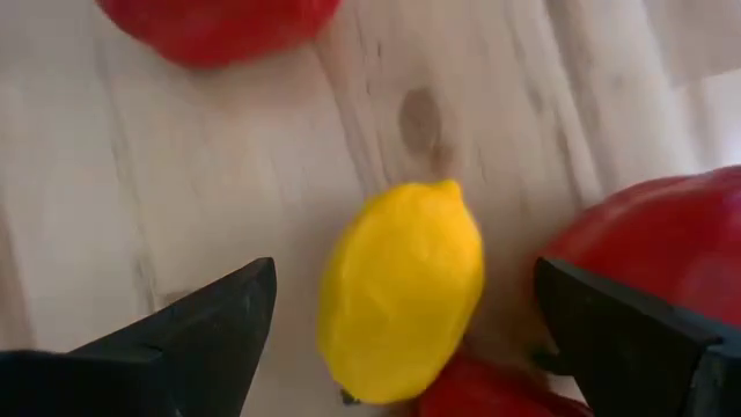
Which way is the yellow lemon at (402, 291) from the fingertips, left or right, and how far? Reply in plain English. I'd say 3 mm left.
